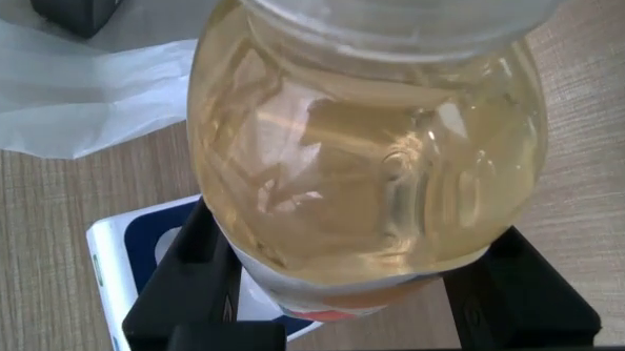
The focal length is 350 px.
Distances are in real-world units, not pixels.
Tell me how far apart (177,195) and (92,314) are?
8.6 centimetres

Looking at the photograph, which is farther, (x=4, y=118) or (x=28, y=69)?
(x=28, y=69)

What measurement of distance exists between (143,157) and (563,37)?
1.243ft

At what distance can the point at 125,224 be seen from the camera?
6.56 inches

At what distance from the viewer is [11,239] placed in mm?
186

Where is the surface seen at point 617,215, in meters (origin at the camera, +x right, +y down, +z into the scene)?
(0.269, 0.036, 0.310)

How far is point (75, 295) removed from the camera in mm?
195

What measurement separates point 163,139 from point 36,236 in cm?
9.5

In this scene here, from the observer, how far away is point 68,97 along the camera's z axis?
7.65 inches

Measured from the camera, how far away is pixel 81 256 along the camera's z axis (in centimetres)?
20.1

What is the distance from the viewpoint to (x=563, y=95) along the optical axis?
1.085 feet

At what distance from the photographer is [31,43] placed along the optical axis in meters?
0.203

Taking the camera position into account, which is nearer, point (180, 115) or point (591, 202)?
point (180, 115)

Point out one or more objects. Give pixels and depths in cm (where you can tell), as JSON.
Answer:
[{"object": "bottle", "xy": [373, 153]}, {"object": "scanner", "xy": [140, 261], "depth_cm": 16.6}]

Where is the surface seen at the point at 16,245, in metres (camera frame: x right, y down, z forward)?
(-0.165, 0.039, 0.186)

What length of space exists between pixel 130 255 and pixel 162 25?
0.600 feet

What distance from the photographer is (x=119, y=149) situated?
0.225 metres
